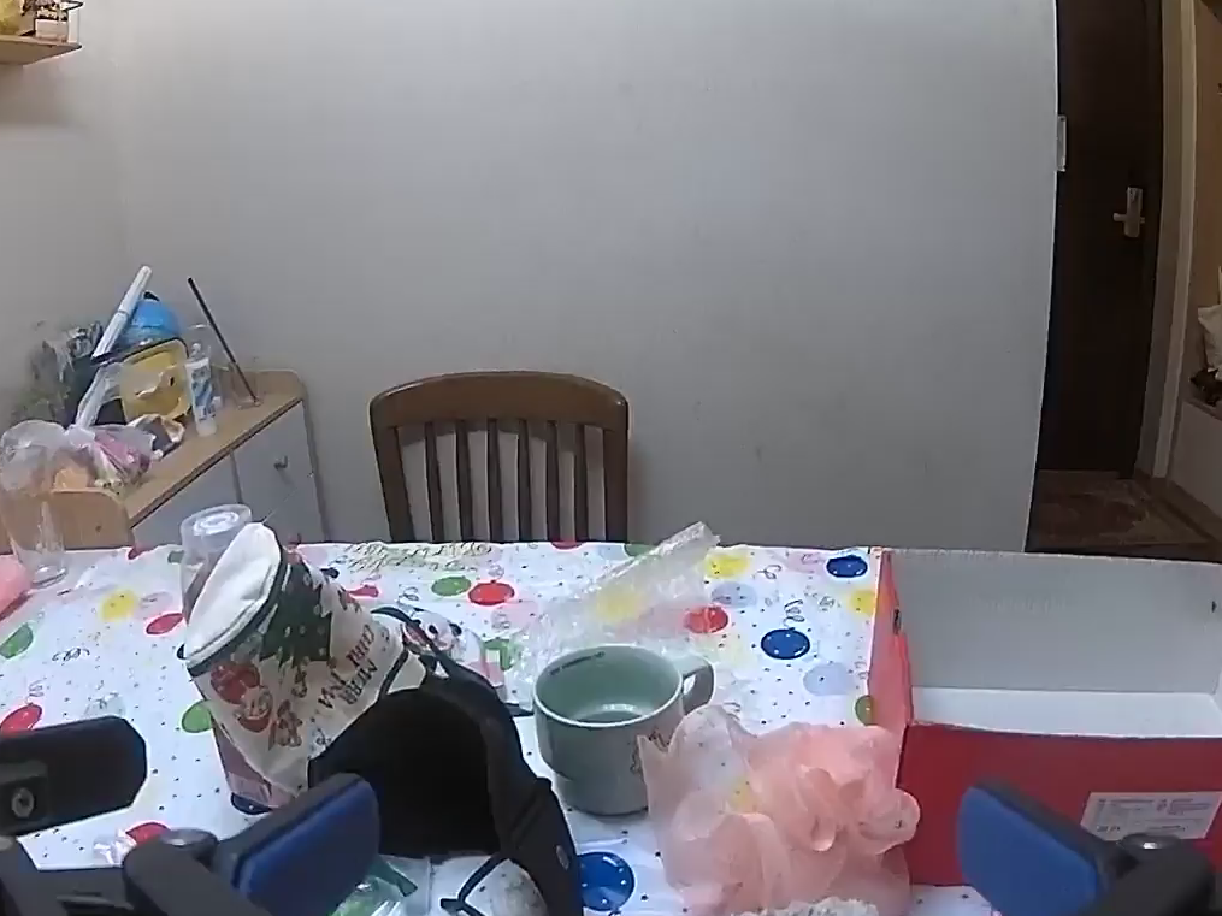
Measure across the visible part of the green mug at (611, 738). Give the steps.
True span ≈ 10.6 cm
Edge pixels: (596, 813), (632, 646)
Span in the image = √((632 - 596)² + (813 - 646)²) = 171 px
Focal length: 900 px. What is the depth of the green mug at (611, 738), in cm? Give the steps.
Distance from the camera = focal length × true span / span in the image = 900 × 10.6 / 171 = 55.8 cm
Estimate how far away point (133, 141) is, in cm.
124.6
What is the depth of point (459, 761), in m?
0.448
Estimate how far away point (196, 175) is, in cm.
128.5
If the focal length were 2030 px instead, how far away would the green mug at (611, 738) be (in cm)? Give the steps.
Distance from the camera = focal length × true span / span in the image = 2030 × 10.6 / 171 = 125.8 cm
